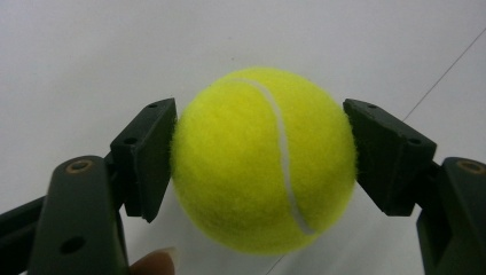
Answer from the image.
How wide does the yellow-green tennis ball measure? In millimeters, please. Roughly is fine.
66 millimetres.
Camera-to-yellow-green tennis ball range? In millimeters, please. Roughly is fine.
77 millimetres.
